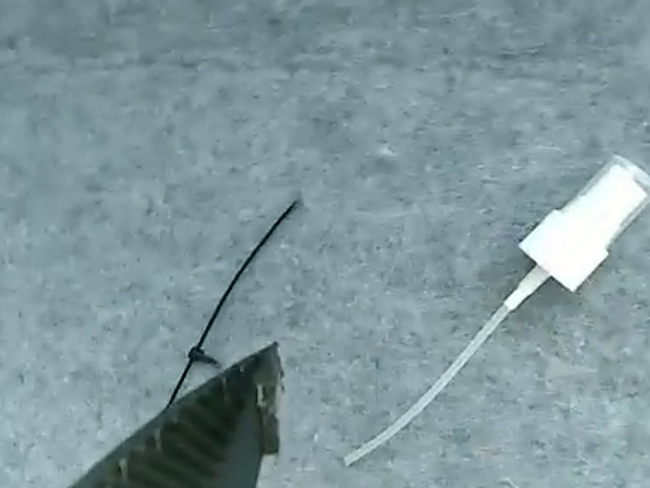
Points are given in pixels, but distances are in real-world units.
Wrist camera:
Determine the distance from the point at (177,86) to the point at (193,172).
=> 3.2 cm
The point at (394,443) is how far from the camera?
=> 25.8 cm
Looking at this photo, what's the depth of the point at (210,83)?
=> 24.8 cm
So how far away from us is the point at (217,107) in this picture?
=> 24.9 cm
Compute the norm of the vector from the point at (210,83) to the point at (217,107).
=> 0.9 cm
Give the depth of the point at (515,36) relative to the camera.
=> 22.3 cm
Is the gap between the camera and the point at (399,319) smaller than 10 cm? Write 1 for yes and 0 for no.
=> 0
